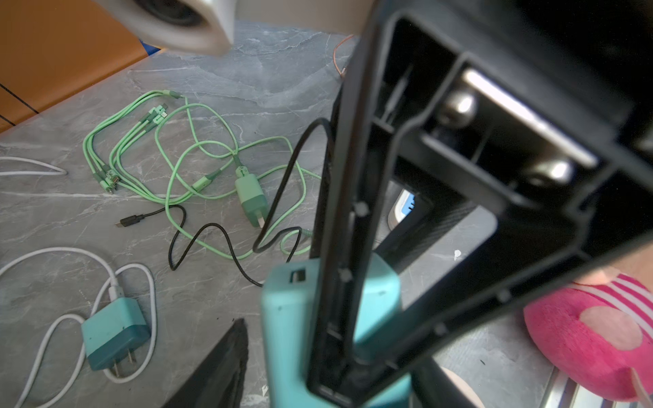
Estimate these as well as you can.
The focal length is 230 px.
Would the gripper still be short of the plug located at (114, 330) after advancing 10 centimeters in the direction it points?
no
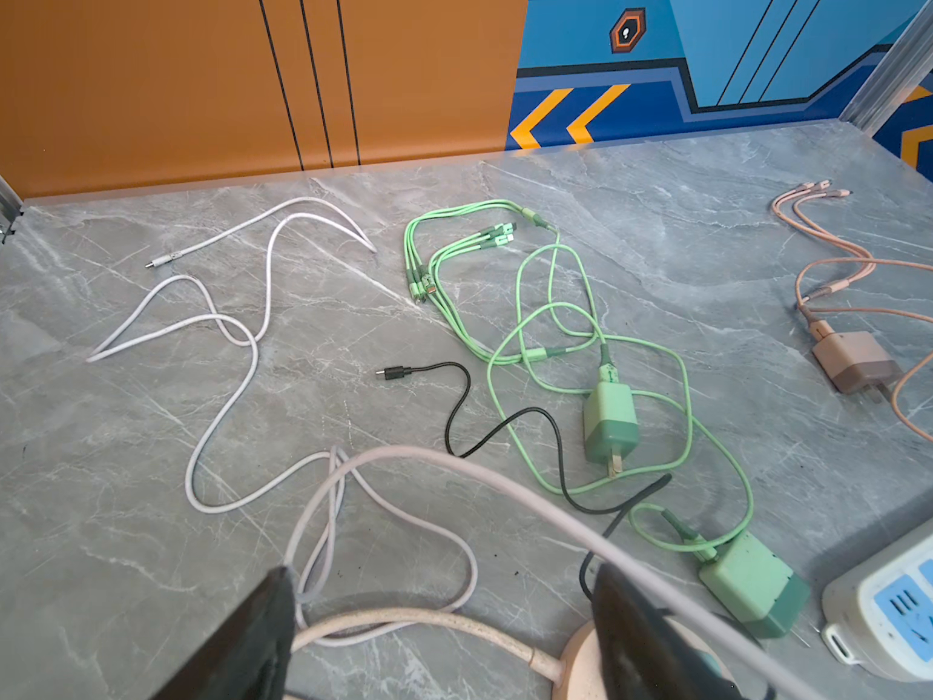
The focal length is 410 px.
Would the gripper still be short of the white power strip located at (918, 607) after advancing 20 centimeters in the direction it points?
no
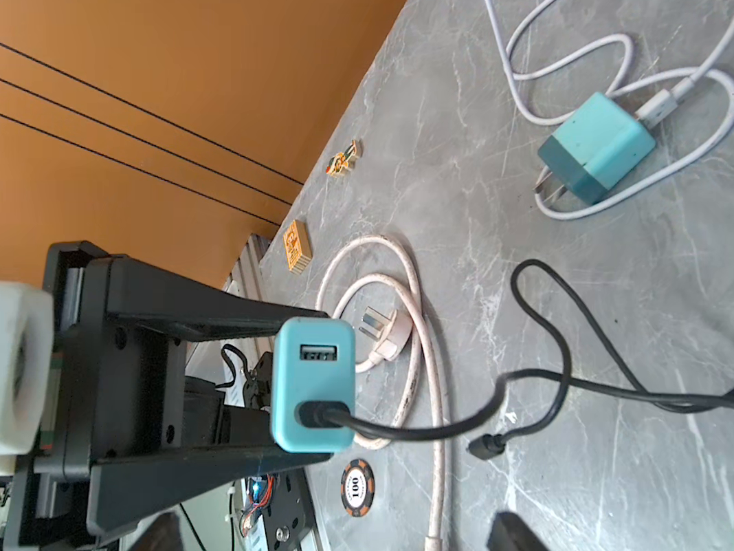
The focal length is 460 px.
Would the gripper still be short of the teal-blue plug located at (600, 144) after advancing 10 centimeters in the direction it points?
yes
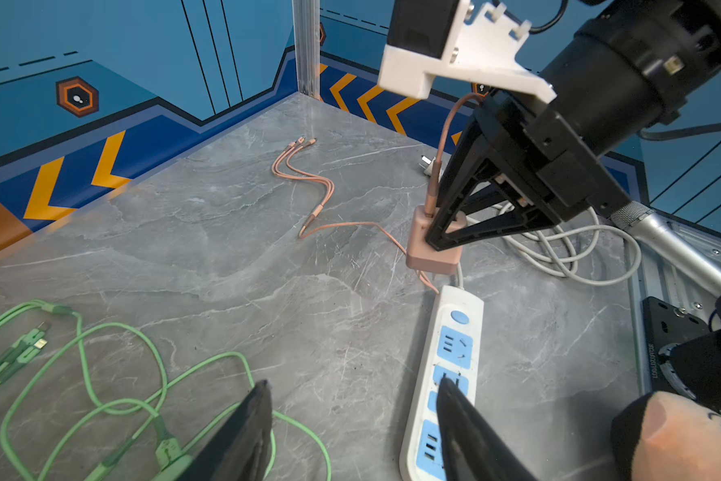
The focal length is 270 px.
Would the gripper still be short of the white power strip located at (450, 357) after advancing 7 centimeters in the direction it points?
yes
